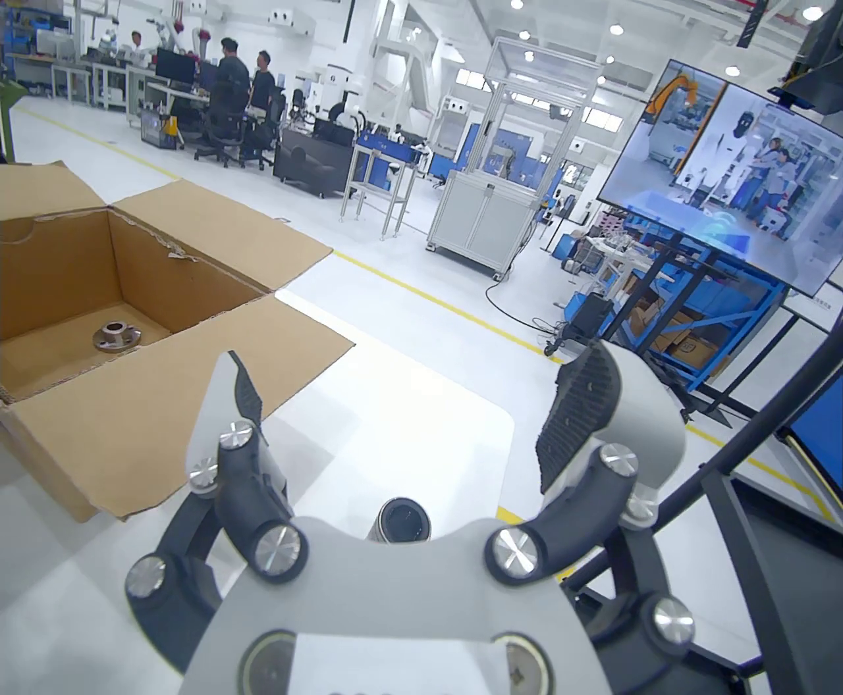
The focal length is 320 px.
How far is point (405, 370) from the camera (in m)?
0.576
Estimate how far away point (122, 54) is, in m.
3.838
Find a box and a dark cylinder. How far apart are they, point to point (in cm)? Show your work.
Box: pixel (100, 421), depth ~ 19.1 cm
Dark cylinder: pixel (402, 520), depth ~ 28.9 cm
Gap across the image ~ 22.3 cm
Depth gap = 28.9 - 19.1 = 9.8 cm
Distance = sqrt(gap across the image**2 + depth gap**2) = sqrt(22.3**2 + 9.8**2) = 24.4 cm
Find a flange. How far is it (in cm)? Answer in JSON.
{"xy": [116, 336], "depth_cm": 41.0}
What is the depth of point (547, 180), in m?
3.014
